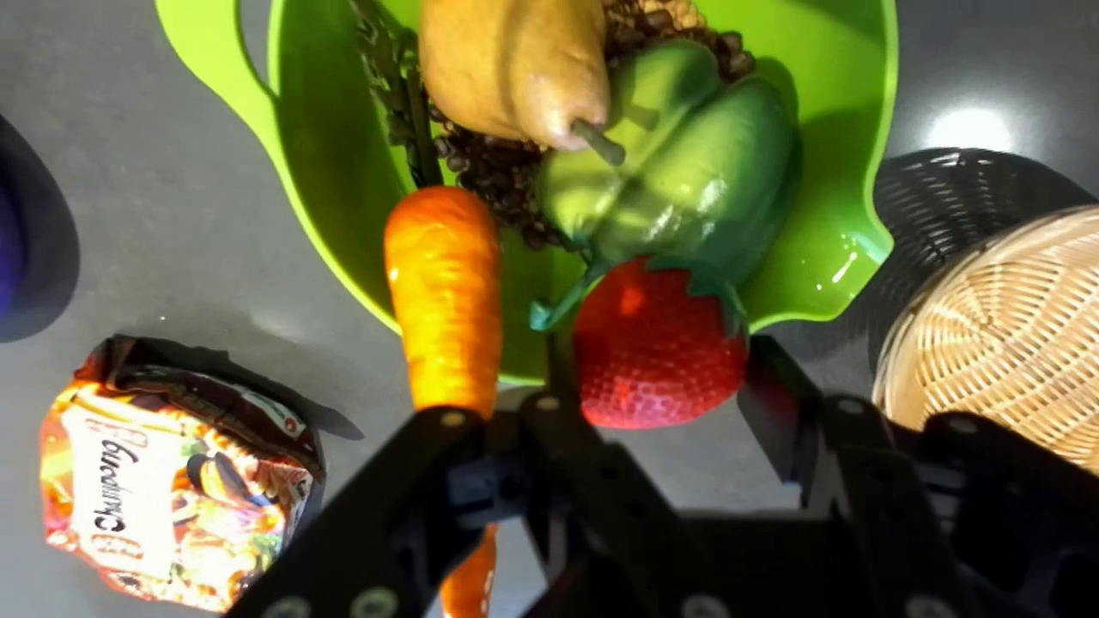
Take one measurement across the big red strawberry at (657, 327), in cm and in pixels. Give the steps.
True size ≈ 4.0 cm
Edges: (650, 269), (670, 426)
Size in pixels = sqrt((670 - 650)^2 + (426 - 269)^2) = 158 px
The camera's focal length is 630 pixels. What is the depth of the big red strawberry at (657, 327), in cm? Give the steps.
Depth = focal length * true size / size in pixels = 630 * 4.0 / 158 = 15.9 cm
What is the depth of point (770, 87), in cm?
19.2
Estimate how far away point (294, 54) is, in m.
0.198
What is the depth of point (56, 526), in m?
0.346
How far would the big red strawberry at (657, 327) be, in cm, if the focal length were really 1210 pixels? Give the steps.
Depth = focal length * true size / size in pixels = 1210 * 4.0 / 158 = 30.6 cm
